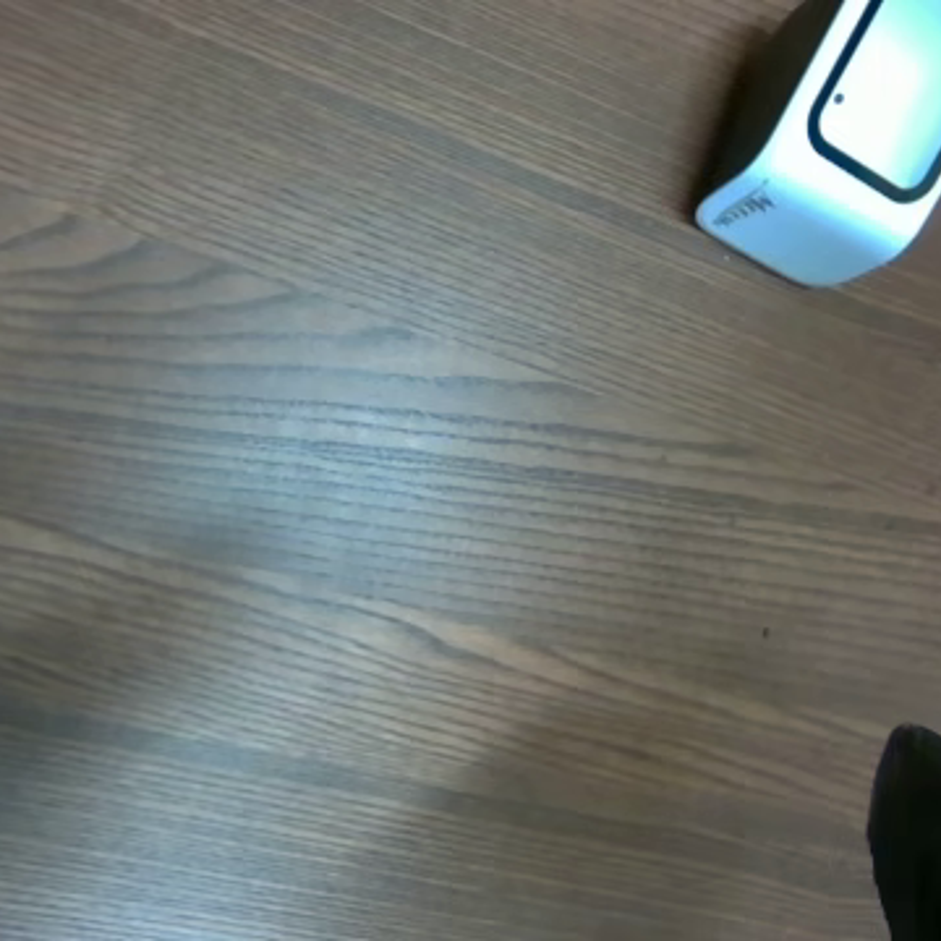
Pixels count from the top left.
Question: how much further does the gripper need to advance to be level with the small white barcode scanner seen at (876, 77)
[cm]
Answer: 33.1cm.

Question: To point the jaws dead-on at the small white barcode scanner seen at (876, 77), how much should they move horizontally and vertically in the gripper's frame in cm?
Answer: 19.9cm to the right, 6.6cm up.

